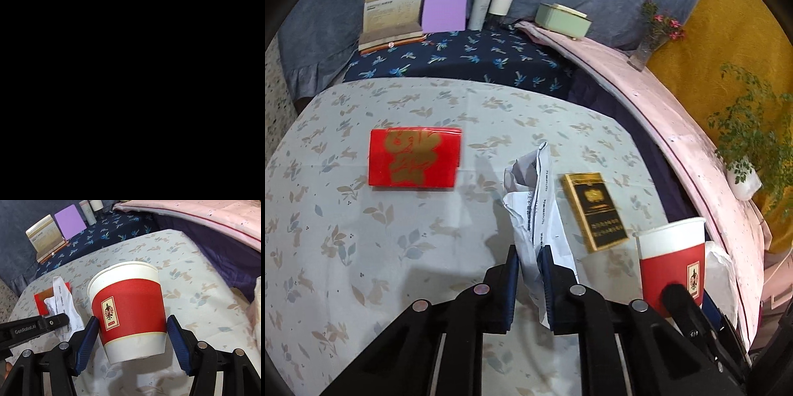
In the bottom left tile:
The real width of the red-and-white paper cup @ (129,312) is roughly 6.3 centimeters.
